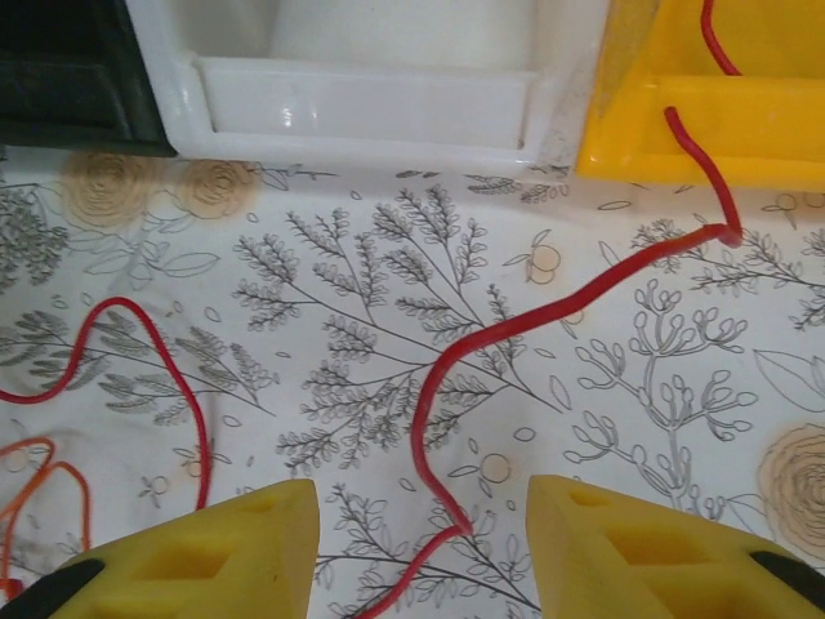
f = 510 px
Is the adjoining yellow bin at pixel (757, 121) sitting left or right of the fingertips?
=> Right
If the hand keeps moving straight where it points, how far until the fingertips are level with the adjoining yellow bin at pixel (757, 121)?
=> Approximately 0.066 meters
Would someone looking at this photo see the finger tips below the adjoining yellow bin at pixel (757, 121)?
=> Yes
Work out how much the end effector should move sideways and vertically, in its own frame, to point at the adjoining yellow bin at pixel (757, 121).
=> Right 0.087 meters, up 0.061 meters
